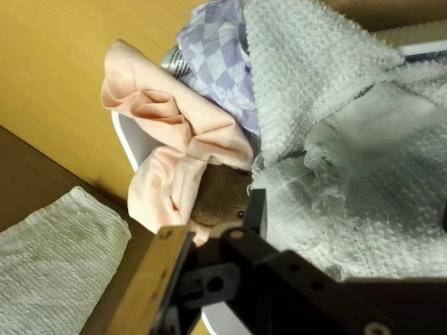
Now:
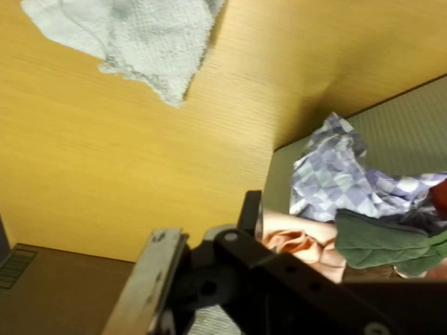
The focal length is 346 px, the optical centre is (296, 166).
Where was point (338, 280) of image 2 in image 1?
[194, 176]
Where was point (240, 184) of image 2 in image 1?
hidden
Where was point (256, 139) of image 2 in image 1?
hidden
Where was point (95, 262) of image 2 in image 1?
[17, 141]
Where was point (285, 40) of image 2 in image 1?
out of view
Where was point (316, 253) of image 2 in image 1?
[183, 137]
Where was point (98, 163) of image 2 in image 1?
[47, 17]
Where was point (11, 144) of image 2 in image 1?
out of view
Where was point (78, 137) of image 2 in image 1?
out of view
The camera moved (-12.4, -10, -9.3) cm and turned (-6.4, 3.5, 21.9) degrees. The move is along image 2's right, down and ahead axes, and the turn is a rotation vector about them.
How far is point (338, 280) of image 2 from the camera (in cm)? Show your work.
Match in image 1: (194, 176)
Lens distortion: small
With the camera's turn undone = (194, 176) rotated by (6.4, -3.5, -21.9) degrees = (175, 180)
Disparity in x = 175 - 338 = -163 px
Pixels from centre = 175 - 296 = -121 px
Depth = (focal length · move right - pixels from centre · move ahead) / disparity = (346 · (-12.4) - (-121) · (-9.3)) / (-163) = (-4290.4 - 1125.3) / (-163) = -5415.7 / (-163) = 33.2 cm
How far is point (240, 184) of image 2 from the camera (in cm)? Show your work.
Match in image 1: hidden, so can't triangulate
Depth by eye ≈ 52.5 cm
